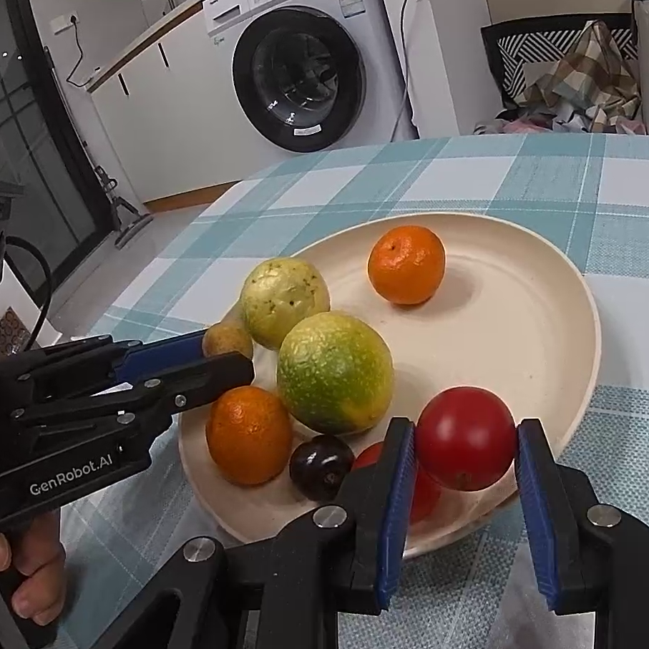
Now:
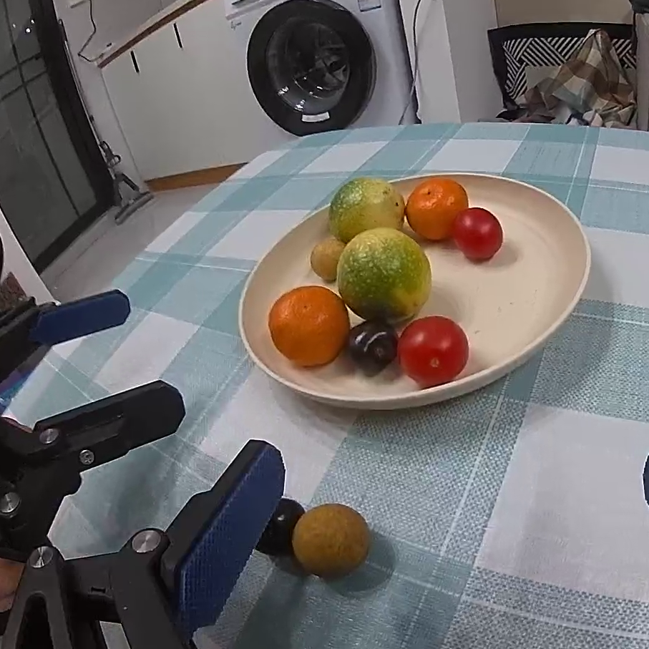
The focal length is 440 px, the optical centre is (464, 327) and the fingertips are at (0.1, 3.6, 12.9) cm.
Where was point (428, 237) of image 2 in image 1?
[399, 303]
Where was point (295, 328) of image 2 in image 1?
[230, 449]
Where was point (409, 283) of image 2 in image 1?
[359, 395]
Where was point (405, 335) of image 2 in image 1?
[361, 458]
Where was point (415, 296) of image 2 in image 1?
[369, 408]
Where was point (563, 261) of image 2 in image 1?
[565, 336]
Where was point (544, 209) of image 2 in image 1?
[539, 258]
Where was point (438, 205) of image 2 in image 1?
[406, 264]
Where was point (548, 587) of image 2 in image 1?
out of view
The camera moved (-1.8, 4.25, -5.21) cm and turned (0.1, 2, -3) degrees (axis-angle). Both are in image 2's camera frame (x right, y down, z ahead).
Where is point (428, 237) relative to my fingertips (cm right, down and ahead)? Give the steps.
Same point in image 1: (399, 303)
Lens distortion: small
With the camera's turn undone = (399, 303) rotated by (-0.1, -2, 3) degrees = (385, 300)
Parallax in y = 300 - 237 = 63 px
Pixels from centre = 300 - 327 = -27 px
Depth = (focal length · move down - pixels from centre · move ahead) / parallax = (440 · 4.25 - (-27) · (-5.21)) / 63 = (1870 - 140.67) / 63 = 1729.33 / 63 = 27.4 cm
Right of the camera = (x - centre x) · depth / focal length = (428 - 464) · 27.4 / 440 = -2.2 cm
Down from the camera = (y - centre y) · depth / focal length = (237 - 327) · 27.4 / 440 = -5.6 cm
From the fingertips = (right, down, depth) - fingertips = (-2.2, -5.6, 27.4) - (0.1, 3.6, 12.9) = (-2.3, -9.2, 14.5) cm
Between the fingers? no
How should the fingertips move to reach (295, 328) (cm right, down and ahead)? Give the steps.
Same point in image 1: (230, 449)
Lens distortion: too large to triangulate
Depth ≈ 19.5 cm
Right of the camera ≈ -7.9 cm
Down from the camera ≈ 0.1 cm
From the fingertips = (right, down, depth) - fingertips = (-7.9, 0.1, 19.5) - (0.1, 3.6, 12.9) = (-8.0, -3.5, 6.6) cm
Between the fingers? no
